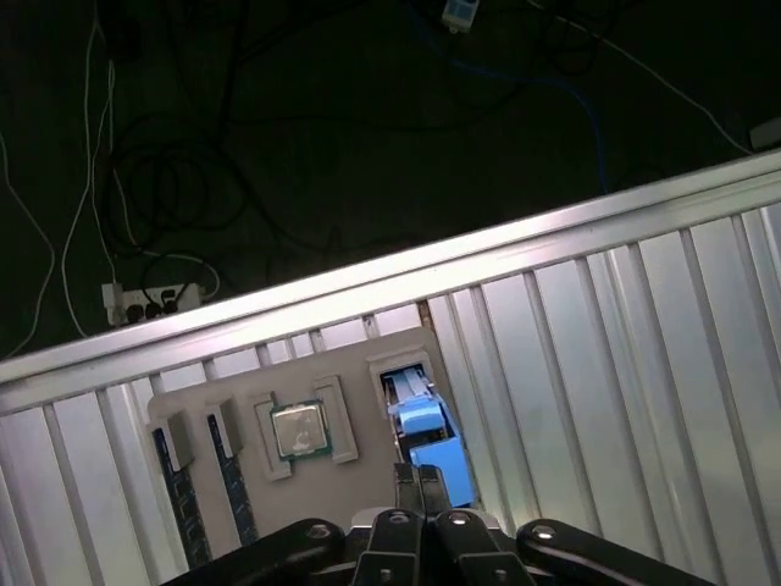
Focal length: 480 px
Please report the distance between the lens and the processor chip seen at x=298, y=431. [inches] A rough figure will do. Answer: 13 inches
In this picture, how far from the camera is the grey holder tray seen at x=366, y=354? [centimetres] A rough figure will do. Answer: 34 centimetres
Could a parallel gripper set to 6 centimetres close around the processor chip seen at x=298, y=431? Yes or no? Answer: Yes
